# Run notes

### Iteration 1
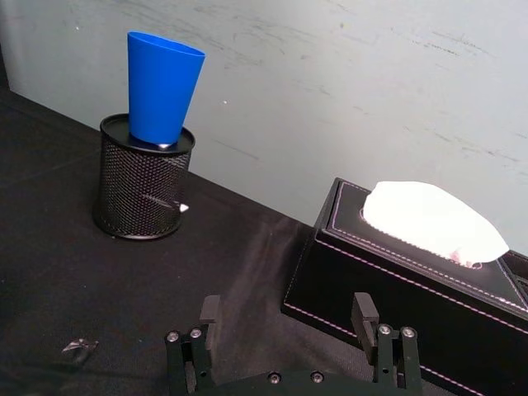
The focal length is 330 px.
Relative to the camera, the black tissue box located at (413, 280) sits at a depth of 9.3 inches.
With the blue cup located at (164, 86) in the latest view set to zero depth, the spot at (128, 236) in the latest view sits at 2.0 inches.
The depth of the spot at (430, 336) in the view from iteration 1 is 9.9 inches.

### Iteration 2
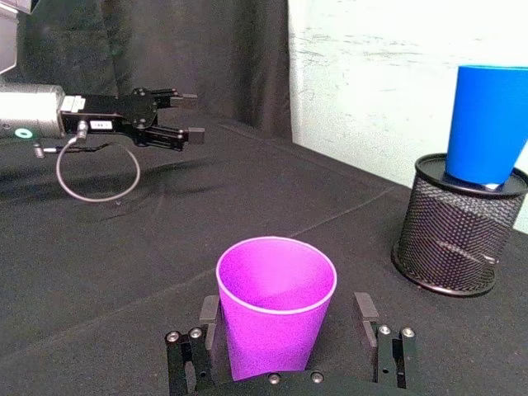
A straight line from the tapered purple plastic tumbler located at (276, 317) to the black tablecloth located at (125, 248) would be 9.1 inches long.
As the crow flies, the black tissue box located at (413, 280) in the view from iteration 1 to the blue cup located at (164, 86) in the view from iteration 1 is 9.5 inches.
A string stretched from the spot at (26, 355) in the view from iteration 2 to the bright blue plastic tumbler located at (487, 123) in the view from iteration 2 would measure 13.9 inches.

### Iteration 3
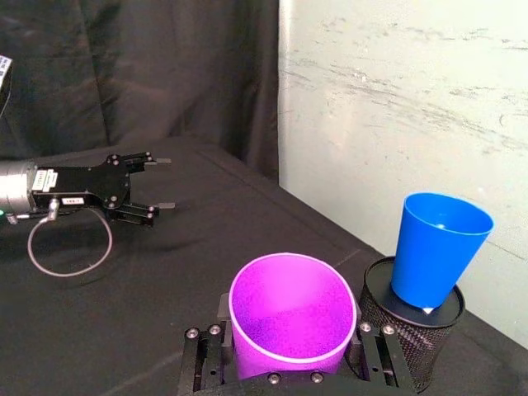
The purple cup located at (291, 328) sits 6.7 inches from the camera.
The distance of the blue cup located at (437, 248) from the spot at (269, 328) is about 5.5 inches.
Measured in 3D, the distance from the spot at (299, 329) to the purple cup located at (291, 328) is 0.2 inches.
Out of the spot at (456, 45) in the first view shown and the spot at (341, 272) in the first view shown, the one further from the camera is the spot at (456, 45) in the first view shown.
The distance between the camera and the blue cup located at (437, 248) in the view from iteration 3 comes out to 9.1 inches.
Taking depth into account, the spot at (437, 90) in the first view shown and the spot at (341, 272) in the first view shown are 17.7 inches apart.
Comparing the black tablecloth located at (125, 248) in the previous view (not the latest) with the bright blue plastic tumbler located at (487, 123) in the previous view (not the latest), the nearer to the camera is the bright blue plastic tumbler.
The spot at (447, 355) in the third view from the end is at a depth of 10.0 inches.
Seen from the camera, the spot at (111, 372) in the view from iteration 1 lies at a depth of 8.0 inches.
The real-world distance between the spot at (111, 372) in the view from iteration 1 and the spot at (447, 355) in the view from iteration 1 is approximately 9.7 inches.
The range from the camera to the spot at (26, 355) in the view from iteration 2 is 8.6 inches.
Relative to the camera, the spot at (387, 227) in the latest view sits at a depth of 31.5 inches.
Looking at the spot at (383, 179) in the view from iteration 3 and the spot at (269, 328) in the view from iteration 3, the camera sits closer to the spot at (269, 328) in the view from iteration 3.
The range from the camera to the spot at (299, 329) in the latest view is 6.7 inches.
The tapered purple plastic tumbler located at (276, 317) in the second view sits 5.8 inches from the camera.
